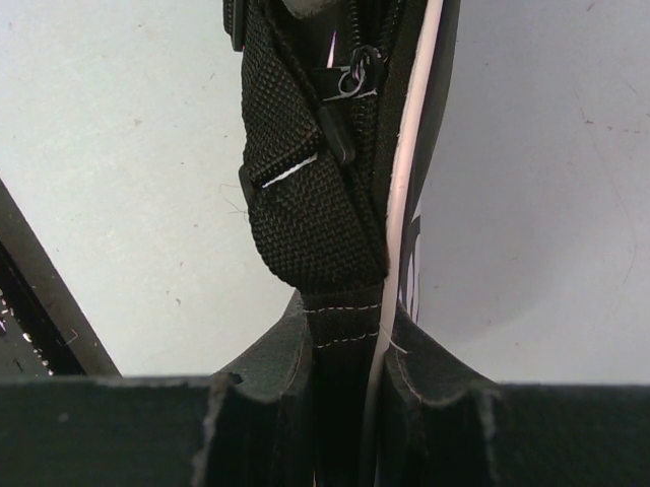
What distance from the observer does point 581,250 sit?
0.342 metres

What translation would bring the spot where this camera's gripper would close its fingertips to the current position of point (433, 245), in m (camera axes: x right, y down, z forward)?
(0.072, -0.016, 0.174)

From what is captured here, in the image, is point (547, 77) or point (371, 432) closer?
point (371, 432)

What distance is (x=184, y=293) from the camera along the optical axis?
30.1 cm

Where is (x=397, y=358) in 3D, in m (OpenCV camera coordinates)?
(0.014, 0.023, 0.085)

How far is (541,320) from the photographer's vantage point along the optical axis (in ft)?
1.124

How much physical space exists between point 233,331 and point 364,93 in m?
0.249

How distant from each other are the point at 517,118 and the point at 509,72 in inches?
1.36

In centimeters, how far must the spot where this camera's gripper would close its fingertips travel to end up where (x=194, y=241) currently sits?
17.9

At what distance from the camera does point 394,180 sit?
86 mm

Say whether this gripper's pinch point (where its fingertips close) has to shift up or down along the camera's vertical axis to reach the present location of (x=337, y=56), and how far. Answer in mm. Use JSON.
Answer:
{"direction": "up", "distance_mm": 55}

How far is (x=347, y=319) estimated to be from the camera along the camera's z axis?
0.290ft

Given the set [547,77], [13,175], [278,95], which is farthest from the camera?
[547,77]

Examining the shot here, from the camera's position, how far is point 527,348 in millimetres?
343

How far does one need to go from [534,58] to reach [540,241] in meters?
0.142

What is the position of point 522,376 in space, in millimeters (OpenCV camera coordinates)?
(161, 109, 345)

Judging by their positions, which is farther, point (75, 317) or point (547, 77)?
point (547, 77)

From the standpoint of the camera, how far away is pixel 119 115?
286 millimetres

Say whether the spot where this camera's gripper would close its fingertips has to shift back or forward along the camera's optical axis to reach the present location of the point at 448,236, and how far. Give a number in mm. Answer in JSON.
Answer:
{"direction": "forward", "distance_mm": 175}

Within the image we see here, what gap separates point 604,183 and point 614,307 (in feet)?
0.348

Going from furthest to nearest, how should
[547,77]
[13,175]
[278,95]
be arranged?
[547,77]
[13,175]
[278,95]

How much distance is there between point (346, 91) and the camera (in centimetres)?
8.8

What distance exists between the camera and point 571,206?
0.337 metres

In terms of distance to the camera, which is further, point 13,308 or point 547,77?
point 547,77

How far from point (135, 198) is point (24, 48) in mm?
108

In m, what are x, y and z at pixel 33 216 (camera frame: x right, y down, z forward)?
(-0.181, -0.017, 0.283)

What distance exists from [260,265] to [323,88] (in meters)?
0.226
